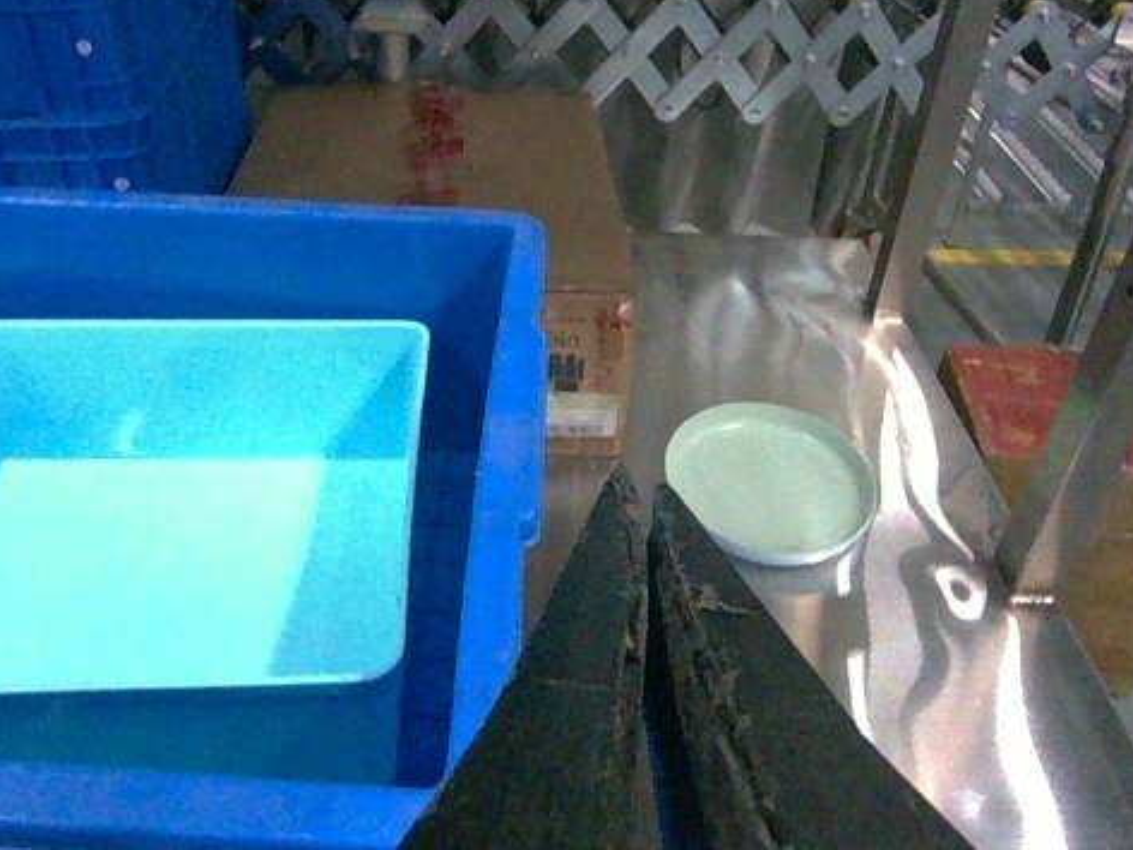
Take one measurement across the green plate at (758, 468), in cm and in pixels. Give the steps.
Physical size ≈ 19.3 cm
Edges: (701, 411), (844, 554)
Size in the image = √((844 − 701)² + (554 − 411)²) = 202 px
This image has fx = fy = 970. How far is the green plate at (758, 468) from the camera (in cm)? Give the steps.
Depth = focal length × physical size / size in the image = 970 × 19.3 / 202 = 92.7 cm
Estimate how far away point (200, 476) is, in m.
0.600
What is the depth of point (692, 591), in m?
0.081
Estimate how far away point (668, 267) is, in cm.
119.5
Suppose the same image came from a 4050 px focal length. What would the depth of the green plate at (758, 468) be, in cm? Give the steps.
Depth = focal length × physical size / size in the image = 4050 × 19.3 / 202 = 387.0 cm
